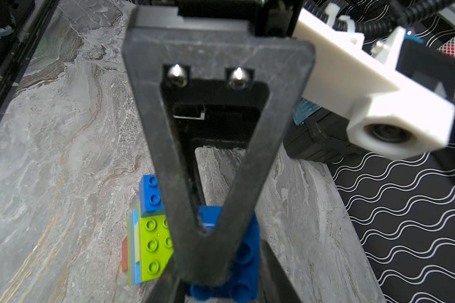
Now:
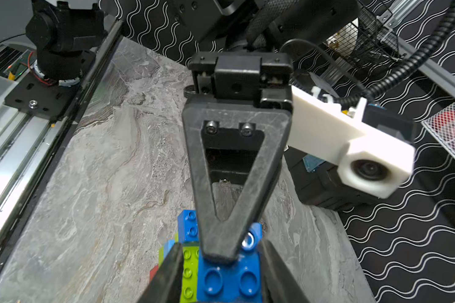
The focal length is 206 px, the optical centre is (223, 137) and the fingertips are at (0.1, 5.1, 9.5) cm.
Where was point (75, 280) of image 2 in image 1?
[30, 262]
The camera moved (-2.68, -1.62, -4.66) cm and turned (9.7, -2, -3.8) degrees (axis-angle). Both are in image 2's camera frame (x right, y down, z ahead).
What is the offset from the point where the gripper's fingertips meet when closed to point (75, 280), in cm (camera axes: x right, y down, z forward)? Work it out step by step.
Match in image 1: (30, 262)
Lens distortion: small
With the camera's turn undone = (30, 262) rotated by (-9.7, 2, 3.8) degrees = (11, 295)
Disparity in x = 11 − 75 = -64 px
Pixels from centre = 11 − 223 = -212 px
Depth = (focal length × move right − pixels from centre × move ahead) ÷ disparity = (206 × (-2.68) − (-212) × (-4.66)) ÷ (-64) = (-552.08 − 987.92) ÷ (-64) = -1540 ÷ (-64) = 24.1 cm
Right of the camera ≈ -17.3 cm
Down from the camera ≈ 15.7 cm
From the fingertips = (right, down, depth) − fingertips = (-17.3, 15.7, 24.1) − (0.1, 5.1, 9.5) = (-17.4, 10.6, 14.6) cm
Between the fingers? no
